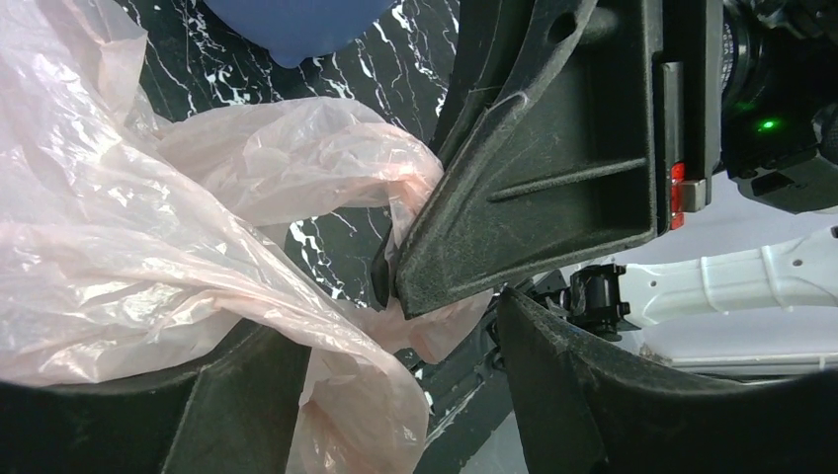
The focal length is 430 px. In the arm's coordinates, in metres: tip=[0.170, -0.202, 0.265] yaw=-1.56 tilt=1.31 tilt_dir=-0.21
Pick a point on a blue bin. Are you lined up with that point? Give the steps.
Blue bin: pixel (303, 29)
Where the gripper would land if lowered straight down: (404, 291)
Error right in the picture ≈ 0.024 m, after correcting for the viewing angle (in raw pixels, the point is left of the landing spot)
Error up in the picture ≈ 0.285 m
Picture right, in the arm's axes = (cos(yaw), sin(yaw)) = (cos(-1.56), sin(-1.56)) = (0.011, -1.000)
Picture up, in the arm's axes = (-sin(yaw), cos(yaw)) = (1.000, 0.011)
Move = error right × picture right + error up × picture up = 0.024 × (0.011, -1.000) + 0.285 × (1.000, 0.011) = (0.285, -0.021) m
Goal = tip + move = (0.170, -0.202) + (0.285, -0.021) = (0.455, -0.223) m
Distance to move = √(0.285² + (-0.021)²) = 0.286 m
Lined up (within 0.02 m)? 0.286 ≥ 0.02, so no
